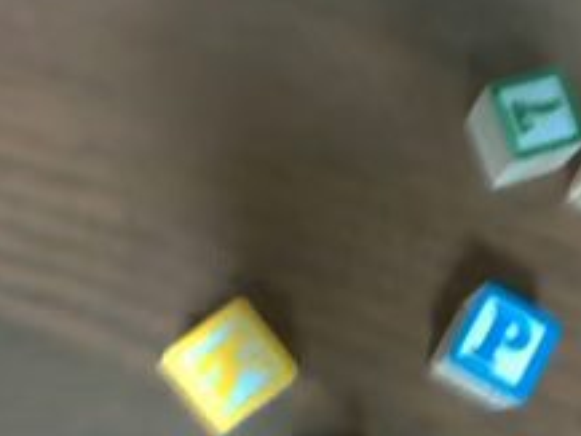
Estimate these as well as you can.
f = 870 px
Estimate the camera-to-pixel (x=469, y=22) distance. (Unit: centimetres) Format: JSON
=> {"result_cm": 33.8}
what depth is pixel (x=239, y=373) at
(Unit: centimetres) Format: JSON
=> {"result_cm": 27.1}
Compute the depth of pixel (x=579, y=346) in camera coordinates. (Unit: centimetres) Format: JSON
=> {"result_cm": 30.6}
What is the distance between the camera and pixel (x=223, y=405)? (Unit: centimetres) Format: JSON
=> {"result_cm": 26.8}
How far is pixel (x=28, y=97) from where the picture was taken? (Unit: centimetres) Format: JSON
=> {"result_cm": 32.4}
